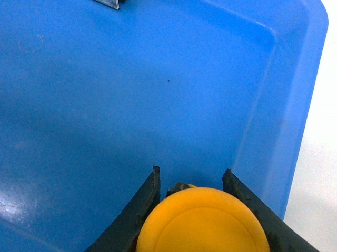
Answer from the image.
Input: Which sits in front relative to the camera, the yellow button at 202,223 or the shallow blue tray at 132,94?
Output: yellow button
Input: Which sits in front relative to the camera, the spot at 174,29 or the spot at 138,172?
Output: spot at 138,172
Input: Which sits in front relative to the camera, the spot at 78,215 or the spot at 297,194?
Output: spot at 78,215
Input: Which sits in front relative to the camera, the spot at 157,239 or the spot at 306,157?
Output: spot at 157,239
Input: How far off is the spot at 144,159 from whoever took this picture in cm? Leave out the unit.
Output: 13.1
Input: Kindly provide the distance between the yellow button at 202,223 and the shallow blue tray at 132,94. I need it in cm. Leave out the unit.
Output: 10.2
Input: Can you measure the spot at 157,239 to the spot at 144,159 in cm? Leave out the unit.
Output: 7.1
